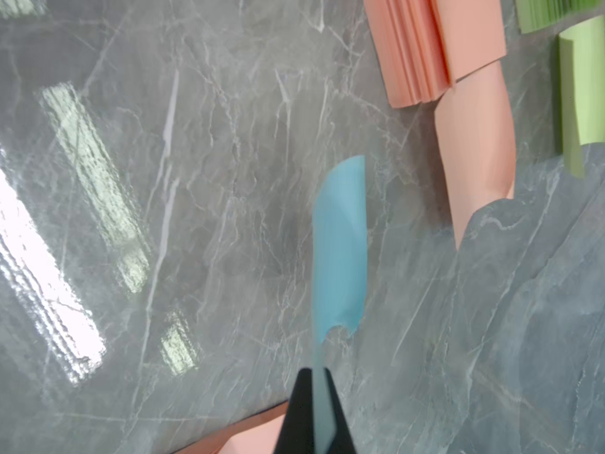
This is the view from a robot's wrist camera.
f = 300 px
Point x=572, y=46 has a depth from the camera of 0.17 metres.
The table located at x=220, y=184 is at a depth of 0.14 metres.
A string stretched from the table located at x=220, y=184 to point x=115, y=427 would measure 0.12 metres.
Point x=372, y=296 has a depth from the camera of 0.18 metres.
A straight line from point x=572, y=46 to point x=162, y=213 would be 0.25 metres long.
Point x=81, y=133 is at a depth of 0.12 metres.
